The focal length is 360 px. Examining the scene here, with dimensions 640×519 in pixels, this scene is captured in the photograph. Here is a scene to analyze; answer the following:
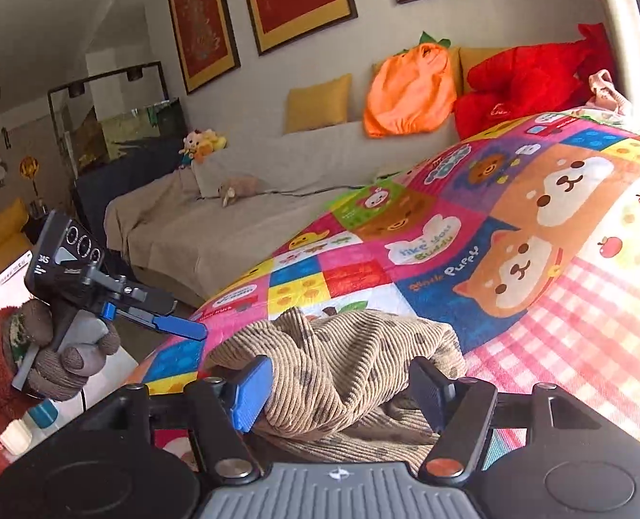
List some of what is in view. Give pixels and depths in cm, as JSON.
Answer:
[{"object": "patchwork cartoon blanket", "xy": [502, 222], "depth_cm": 47.5}]

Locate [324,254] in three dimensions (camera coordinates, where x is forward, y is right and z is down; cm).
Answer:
(68.0, 0.9, -0.9)

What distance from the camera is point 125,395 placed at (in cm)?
7.8

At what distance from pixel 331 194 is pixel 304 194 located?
30.0 cm

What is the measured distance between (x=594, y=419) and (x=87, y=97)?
394.9 centimetres

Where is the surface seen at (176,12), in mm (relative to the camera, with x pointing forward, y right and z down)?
(2143, -1145, -1939)

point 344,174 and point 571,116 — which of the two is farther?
point 344,174

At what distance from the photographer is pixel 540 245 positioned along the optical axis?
0.388m

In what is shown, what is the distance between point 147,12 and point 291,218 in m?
2.836

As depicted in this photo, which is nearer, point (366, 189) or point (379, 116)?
point (366, 189)

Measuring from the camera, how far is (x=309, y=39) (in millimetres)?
1597

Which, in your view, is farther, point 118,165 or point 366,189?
point 118,165

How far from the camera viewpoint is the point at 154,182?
7.446 ft

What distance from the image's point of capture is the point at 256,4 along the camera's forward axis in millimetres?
1682

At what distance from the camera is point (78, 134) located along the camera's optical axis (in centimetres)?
217.4

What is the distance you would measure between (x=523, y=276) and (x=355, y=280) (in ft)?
0.828

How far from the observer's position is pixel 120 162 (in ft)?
7.298

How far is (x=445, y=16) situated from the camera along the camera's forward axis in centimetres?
113.4
